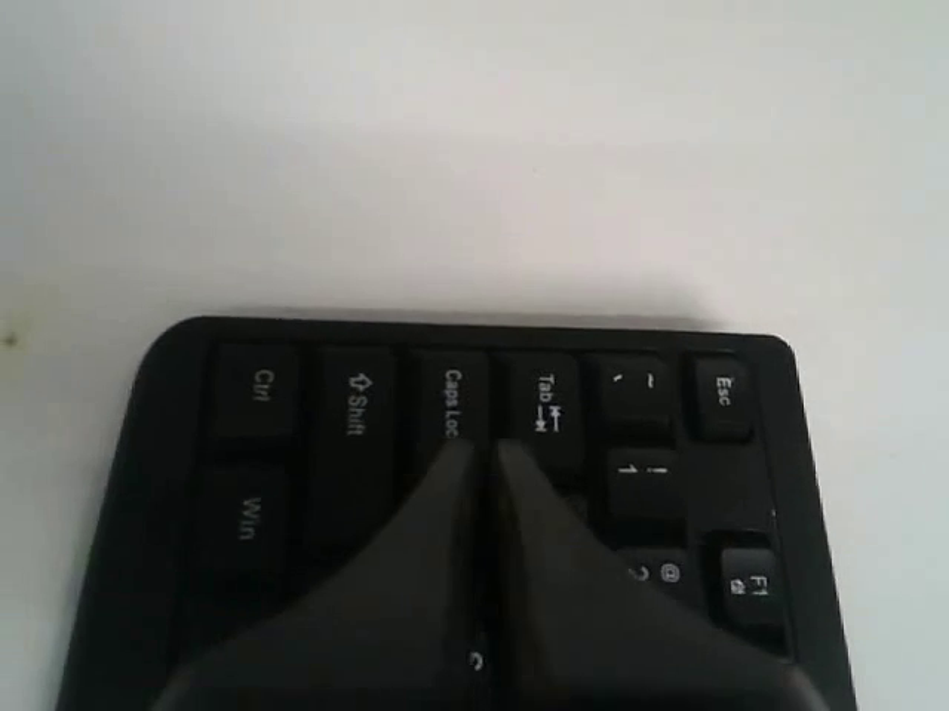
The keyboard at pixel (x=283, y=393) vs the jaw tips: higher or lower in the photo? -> higher
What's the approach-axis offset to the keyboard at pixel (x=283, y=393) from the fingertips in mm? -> roughly 31 mm
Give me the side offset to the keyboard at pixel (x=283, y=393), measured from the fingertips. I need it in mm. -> left: 39 mm
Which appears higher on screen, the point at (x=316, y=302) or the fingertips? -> the point at (x=316, y=302)
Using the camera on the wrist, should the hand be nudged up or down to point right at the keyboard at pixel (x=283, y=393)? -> up
